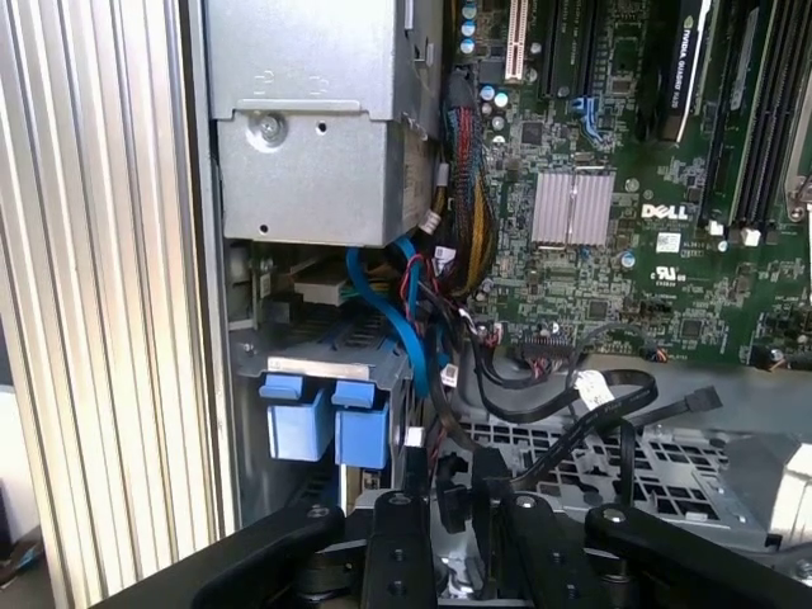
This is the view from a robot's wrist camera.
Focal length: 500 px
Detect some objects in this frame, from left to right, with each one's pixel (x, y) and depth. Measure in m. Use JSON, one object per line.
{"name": "ribbed metal panel", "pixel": [102, 311], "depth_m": 0.405}
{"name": "silver metal power supply", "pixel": [325, 112], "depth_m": 0.172}
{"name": "black cable", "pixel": [440, 307], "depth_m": 0.251}
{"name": "black cable", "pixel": [444, 411], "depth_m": 0.235}
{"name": "multicolored wire bundle", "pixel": [470, 229], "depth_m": 0.238}
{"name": "black cable", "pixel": [489, 371], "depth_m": 0.336}
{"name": "silver heatsink", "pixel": [570, 207], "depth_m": 0.296}
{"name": "black cable", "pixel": [576, 355], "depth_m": 0.313}
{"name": "black cable", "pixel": [627, 430], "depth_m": 0.278}
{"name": "green motherboard", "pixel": [704, 248], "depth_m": 0.297}
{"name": "black cable", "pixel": [706, 399], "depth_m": 0.314}

